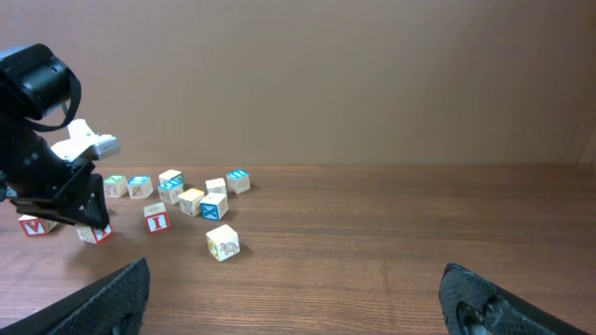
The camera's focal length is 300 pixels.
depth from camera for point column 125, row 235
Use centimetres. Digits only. 43.3
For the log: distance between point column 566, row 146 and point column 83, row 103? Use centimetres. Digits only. 98.8
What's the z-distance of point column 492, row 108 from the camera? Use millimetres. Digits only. 578
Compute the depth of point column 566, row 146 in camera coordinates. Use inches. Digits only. 23.7
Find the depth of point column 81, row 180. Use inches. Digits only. 14.3
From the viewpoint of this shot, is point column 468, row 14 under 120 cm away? Yep.
